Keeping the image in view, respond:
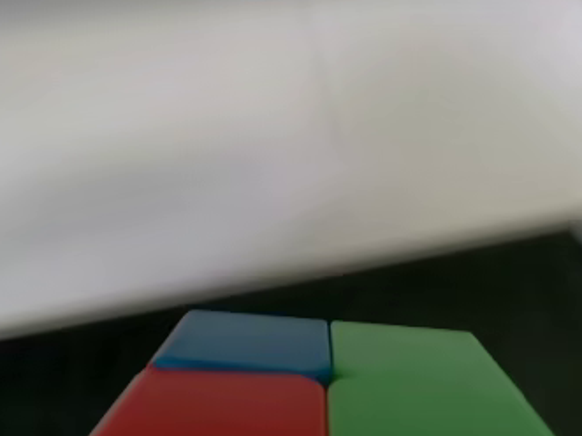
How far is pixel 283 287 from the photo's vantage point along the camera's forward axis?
0.330 meters

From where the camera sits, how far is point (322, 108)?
284 mm

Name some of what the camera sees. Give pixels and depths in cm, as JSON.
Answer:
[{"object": "white shelf", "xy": [250, 167], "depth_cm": 26.4}]

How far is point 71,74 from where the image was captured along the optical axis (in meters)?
0.275

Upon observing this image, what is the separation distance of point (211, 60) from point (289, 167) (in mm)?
70

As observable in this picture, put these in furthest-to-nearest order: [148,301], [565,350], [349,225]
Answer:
[565,350] > [349,225] > [148,301]

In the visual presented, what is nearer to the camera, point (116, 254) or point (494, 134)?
point (116, 254)

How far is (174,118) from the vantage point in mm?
271

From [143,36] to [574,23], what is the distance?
23.6 cm

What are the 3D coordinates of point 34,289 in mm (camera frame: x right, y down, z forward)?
(-103, 29, 227)

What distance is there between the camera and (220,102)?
0.913ft

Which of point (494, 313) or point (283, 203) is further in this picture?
point (494, 313)

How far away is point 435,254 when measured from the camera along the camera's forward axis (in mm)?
351

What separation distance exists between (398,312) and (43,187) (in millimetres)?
201

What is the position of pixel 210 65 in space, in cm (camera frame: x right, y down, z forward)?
(-4.0, -7.4, 28.7)

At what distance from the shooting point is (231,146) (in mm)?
268

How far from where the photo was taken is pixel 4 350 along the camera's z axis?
29.8 centimetres

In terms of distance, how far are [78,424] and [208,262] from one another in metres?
0.123
